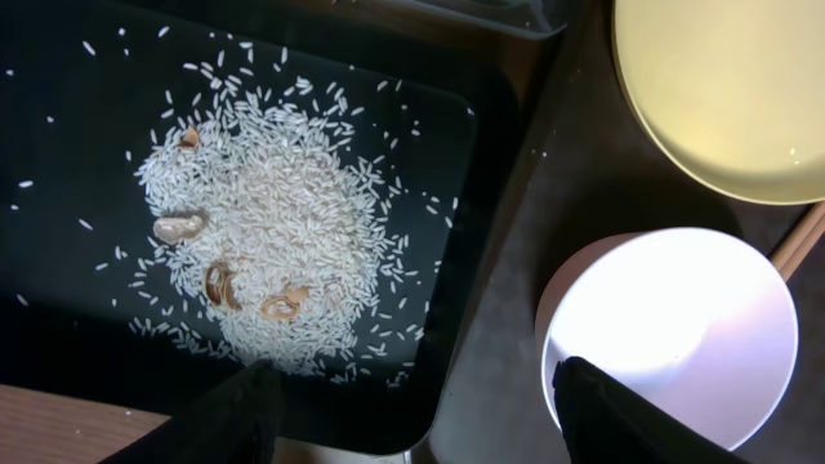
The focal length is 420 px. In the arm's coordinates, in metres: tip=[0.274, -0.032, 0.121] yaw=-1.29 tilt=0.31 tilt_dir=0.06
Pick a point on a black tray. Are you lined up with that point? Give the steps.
Black tray: at (75, 355)
Going straight down, the gripper lands at: (397, 260)
Error right in the image ≈ -0.162 m
Error up in the image ≈ -0.046 m
Image right, in the arm's axes = (cos(yaw), sin(yaw)) = (cos(-1.29), sin(-1.29)) = (0.277, -0.961)
Image up, in the arm's axes = (-sin(yaw), cos(yaw)) = (0.961, 0.277)
Move = error right · image right + error up · image up = -0.162 · (0.277, -0.961) + (-0.046) · (0.961, 0.277) = (-0.089, 0.143) m
New position = tip + move = (0.274, -0.032) + (-0.089, 0.143) = (0.185, 0.111) m
Length of the move = √((-0.089)² + 0.143²) = 0.168 m
Lined up (within 0.02 m)? 0.168 ≥ 0.02, so no
